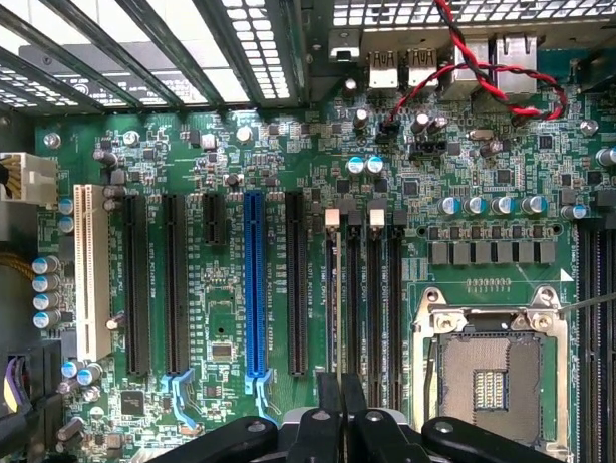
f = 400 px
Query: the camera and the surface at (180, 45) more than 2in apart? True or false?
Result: True.
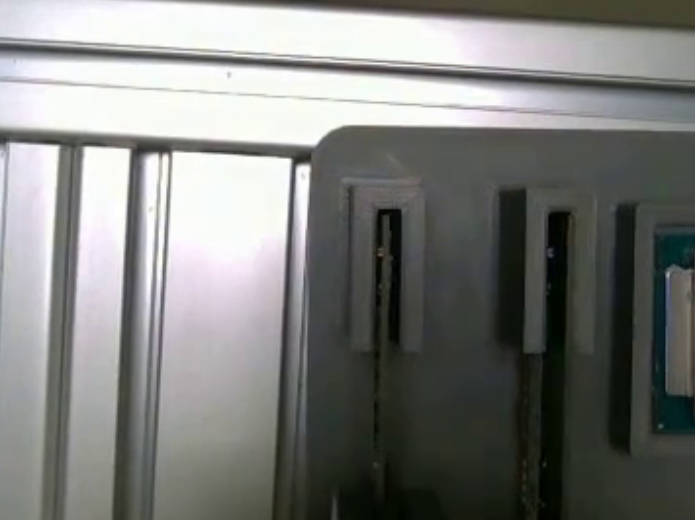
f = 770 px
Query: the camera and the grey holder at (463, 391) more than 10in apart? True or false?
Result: False.
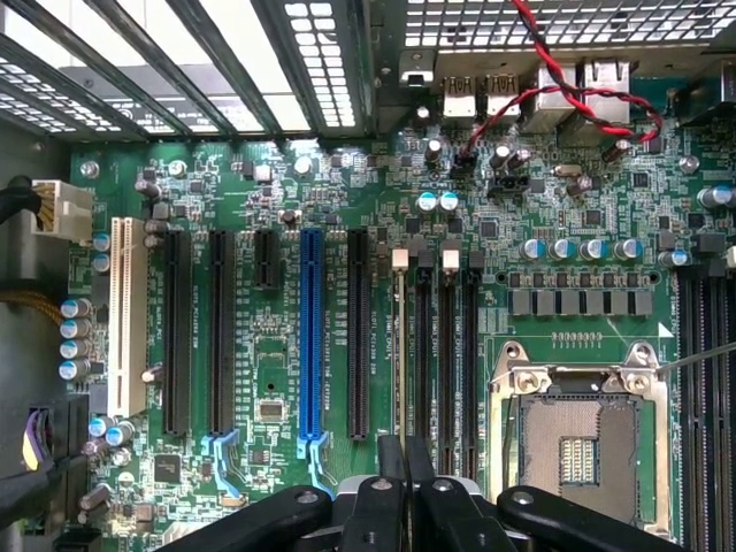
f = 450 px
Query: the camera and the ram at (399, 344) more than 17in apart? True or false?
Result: False.
